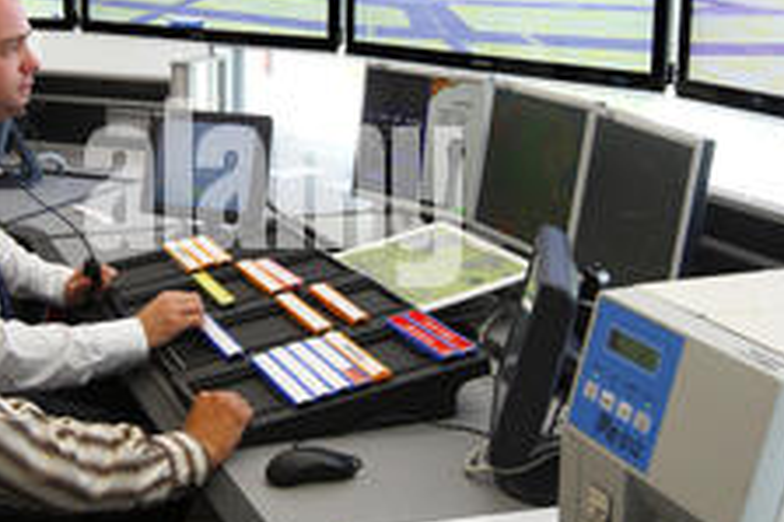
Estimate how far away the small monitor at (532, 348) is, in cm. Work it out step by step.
Opposite edges: (553, 225), (518, 500)
Physical size ≈ 27.6 cm
Size in pixels = sqrt((553 - 518)^2 + (500 - 225)^2) = 277 px
Focal length ≈ 1260 px
Distance = focal length * physical size / size in pixels = 1260 * 27.6 / 277 = 125.5 cm
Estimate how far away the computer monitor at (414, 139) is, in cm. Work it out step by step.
Opposite edges: (428, 71), (411, 203)
Physical size ≈ 22.9 cm
Size in pixels = sqrt((428 - 411)^2 + (203 - 71)^2) = 133 px
Distance = focal length * physical size / size in pixels = 1260 * 22.9 / 133 = 216.9 cm
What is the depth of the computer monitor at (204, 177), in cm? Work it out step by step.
Opposite edges: (152, 170), (270, 170)
Physical size ≈ 23.3 cm
Size in pixels = 270 - 152 = 118 px
Distance = focal length * physical size / size in pixels = 1260 * 23.3 / 118 = 248.8 cm
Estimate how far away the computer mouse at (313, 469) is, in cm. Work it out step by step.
Opposite edges: (264, 472), (362, 461)
Physical size ≈ 10.3 cm
Size in pixels = sqrt((362 - 264)^2 + (472 - 461)^2) = 99 px
Distance = focal length * physical size / size in pixels = 1260 * 10.3 / 99 = 131.1 cm
